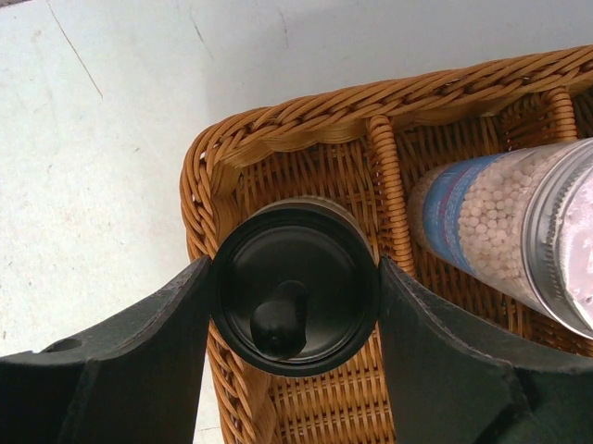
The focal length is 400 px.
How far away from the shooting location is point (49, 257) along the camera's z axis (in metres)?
0.274

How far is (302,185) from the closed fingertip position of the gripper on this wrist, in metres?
0.108

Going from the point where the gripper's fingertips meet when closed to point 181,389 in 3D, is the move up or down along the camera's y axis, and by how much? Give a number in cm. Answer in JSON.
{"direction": "down", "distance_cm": 2.6}

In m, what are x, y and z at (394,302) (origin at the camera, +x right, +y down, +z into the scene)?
(0.030, 0.025, 0.121)

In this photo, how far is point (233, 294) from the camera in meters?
0.138

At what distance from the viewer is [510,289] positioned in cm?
13.5

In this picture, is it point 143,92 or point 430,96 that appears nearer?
point 430,96

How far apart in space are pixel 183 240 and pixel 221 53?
12.5cm

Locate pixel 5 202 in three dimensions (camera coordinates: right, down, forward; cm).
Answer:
(-20.1, -1.4, 27.4)

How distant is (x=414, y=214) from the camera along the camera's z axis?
0.226m

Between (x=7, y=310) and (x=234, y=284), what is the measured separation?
233 millimetres

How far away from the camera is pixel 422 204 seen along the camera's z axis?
21.1 centimetres

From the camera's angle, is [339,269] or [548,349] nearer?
[548,349]

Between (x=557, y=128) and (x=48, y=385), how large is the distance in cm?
22.2

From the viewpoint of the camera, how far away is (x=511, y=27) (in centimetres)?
24.6

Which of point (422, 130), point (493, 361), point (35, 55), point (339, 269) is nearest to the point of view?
point (493, 361)

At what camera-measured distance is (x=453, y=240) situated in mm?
168

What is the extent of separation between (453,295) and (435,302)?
0.165 m

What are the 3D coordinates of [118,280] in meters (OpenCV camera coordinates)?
(-0.122, 0.040, 0.272)

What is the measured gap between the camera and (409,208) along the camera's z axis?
240mm

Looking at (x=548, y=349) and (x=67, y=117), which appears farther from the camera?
(x=67, y=117)

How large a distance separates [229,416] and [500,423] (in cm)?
17.5

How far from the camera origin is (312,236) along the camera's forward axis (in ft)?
0.436

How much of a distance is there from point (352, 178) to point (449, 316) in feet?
0.533

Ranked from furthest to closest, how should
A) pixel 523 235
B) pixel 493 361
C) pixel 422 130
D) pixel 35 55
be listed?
pixel 35 55 → pixel 422 130 → pixel 523 235 → pixel 493 361

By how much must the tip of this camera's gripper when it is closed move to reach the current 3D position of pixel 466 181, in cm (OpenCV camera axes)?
(7.1, -3.4, 1.5)

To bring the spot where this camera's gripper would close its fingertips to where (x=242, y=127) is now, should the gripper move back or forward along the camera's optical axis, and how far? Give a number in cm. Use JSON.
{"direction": "forward", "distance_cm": 4.9}
